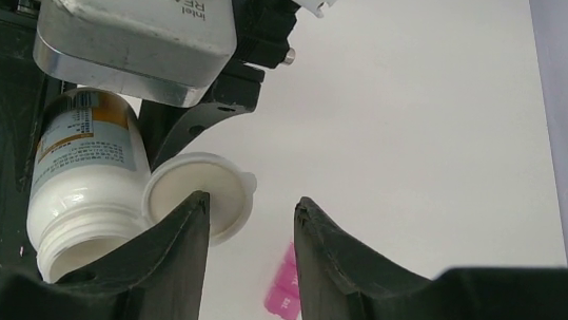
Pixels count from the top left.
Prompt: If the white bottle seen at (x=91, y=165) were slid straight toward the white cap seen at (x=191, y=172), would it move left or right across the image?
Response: right

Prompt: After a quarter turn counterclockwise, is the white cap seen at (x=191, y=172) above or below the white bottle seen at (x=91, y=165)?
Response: above

